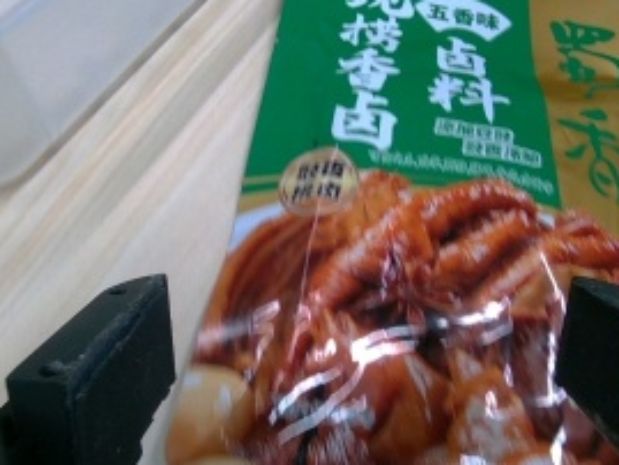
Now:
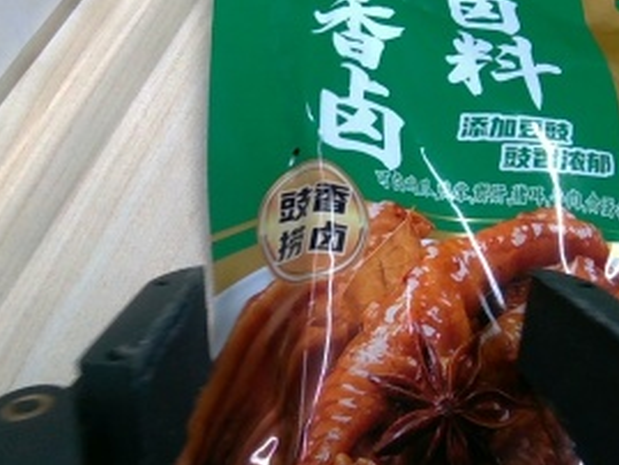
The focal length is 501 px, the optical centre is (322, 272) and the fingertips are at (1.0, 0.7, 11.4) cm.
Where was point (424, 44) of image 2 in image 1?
[414, 79]
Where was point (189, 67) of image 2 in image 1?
[252, 78]
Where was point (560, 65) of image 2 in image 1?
[510, 98]
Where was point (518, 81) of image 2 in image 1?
[478, 105]
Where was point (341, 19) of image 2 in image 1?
[356, 65]
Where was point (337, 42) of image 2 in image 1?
[351, 78]
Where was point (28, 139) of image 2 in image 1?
[137, 111]
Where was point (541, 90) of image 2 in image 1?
[494, 112]
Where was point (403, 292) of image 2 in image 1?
[380, 222]
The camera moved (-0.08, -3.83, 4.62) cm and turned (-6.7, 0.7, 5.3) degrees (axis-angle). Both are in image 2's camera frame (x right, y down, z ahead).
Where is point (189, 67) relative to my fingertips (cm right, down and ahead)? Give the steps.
Same point in image 1: (252, 78)
Lens distortion: small
Corrected for the turn = (252, 78) rotated by (6.7, -0.7, -5.3) degrees = (220, 15)
Parallax in y = 15 - 67 = -52 px
Pixels from centre = 15 - 272 = -257 px
Depth = (focal length × move down - pixels from centre × move ahead) / parallax = (501 × (-3.83) - (-257) × 4.62) / (-52) = (-1918.83 - (-1187.34)) / (-52) = -731.49 / (-52) = 14.1 cm
Right of the camera = (x - centre x) × depth / focal length = (189 - 322) × 14.1 / 501 = -3.7 cm
Down from the camera = (y - centre y) × depth / focal length = (67 - 272) × 14.1 / 501 = -5.8 cm
From the fingertips = (right, down, depth) - fingertips = (-3.7, -5.8, 14.1) - (1.0, 0.7, 11.4) = (-4.7, -6.5, 2.7) cm
Between the fingers? no
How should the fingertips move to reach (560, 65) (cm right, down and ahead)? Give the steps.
Same point in image 1: (510, 98)
Lens distortion: small
Corrected for the turn = (510, 98) rotated by (6.7, -0.7, -5.3) degrees = (492, 13)
Parallax in x = 492 - 560 = -68 px
Pixels from centre = 492 - 322 = 170 px
Depth = (focal length × move right - pixels from centre × move ahead) / parallax = (501 × (-0.08) - 170 × 4.62) / (-68) = (-40.08 - 785.4) / (-68) = -825.48 / (-68) = 12.1 cm
Right of the camera = (x - centre x) × depth / focal length = (560 - 322) × 12.1 / 501 = 5.7 cm
Down from the camera = (y - centre y) × depth / focal length = (65 - 272) × 12.1 / 501 = -5.0 cm
From the fingertips = (right, down, depth) - fingertips = (5.7, -5.0, 12.1) - (1.0, 0.7, 11.4) = (4.7, -5.7, 0.7) cm
Between the fingers? no
